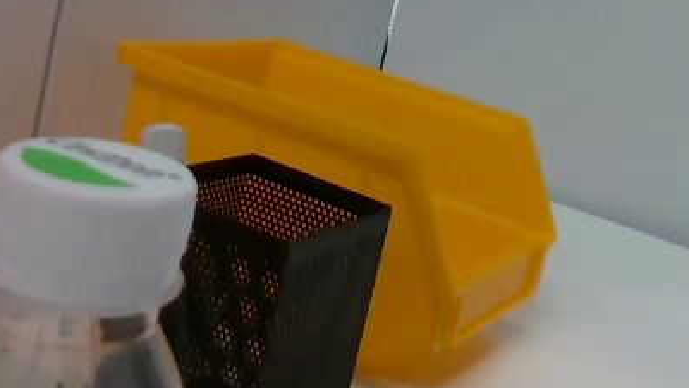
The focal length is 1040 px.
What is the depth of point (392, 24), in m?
0.954
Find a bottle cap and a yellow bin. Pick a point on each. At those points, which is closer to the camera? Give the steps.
Bottle cap: at (86, 217), depth ≈ 15.7 cm
Yellow bin: at (292, 103), depth ≈ 51.3 cm
Compare the depths: 15.7 < 51.3
Answer: bottle cap
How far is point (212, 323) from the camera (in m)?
0.367
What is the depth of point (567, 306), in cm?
67.1
